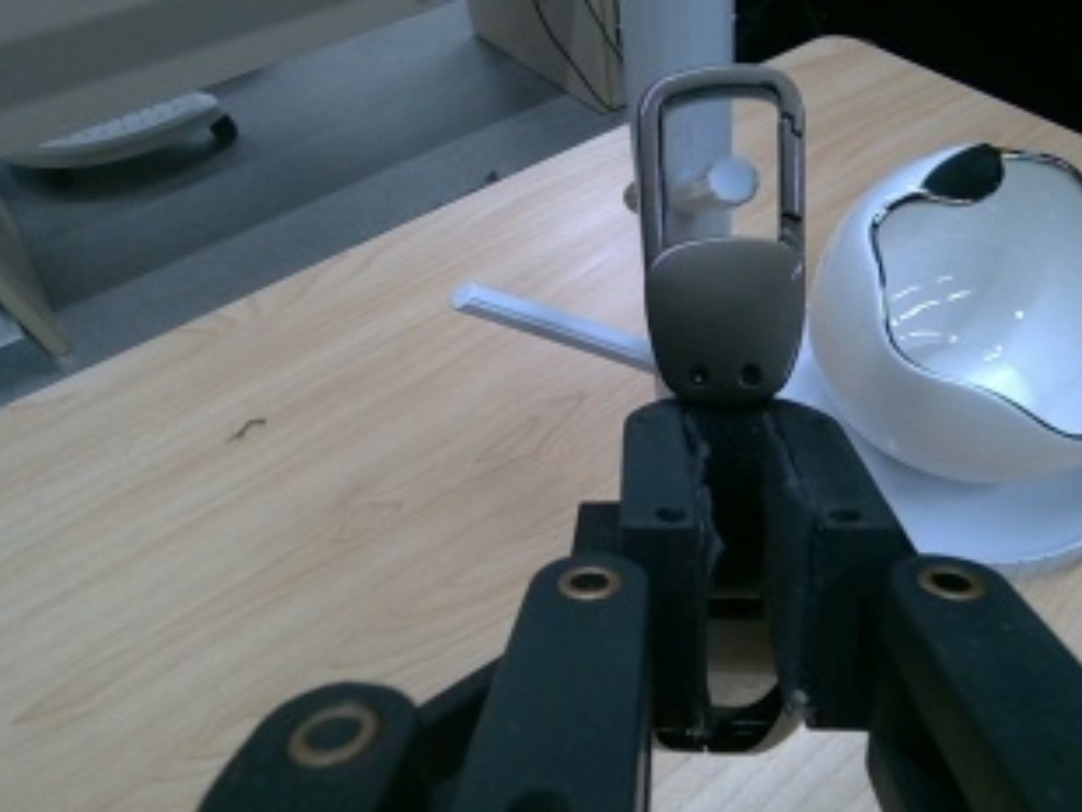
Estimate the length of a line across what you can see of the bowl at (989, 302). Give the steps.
True span ≈ 12.1 cm
Edge pixels: (992, 148), (992, 481)
Span in pixels = 481 - 148 = 333 px
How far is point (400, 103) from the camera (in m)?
1.852
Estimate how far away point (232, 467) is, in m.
0.355
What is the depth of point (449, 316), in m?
0.414
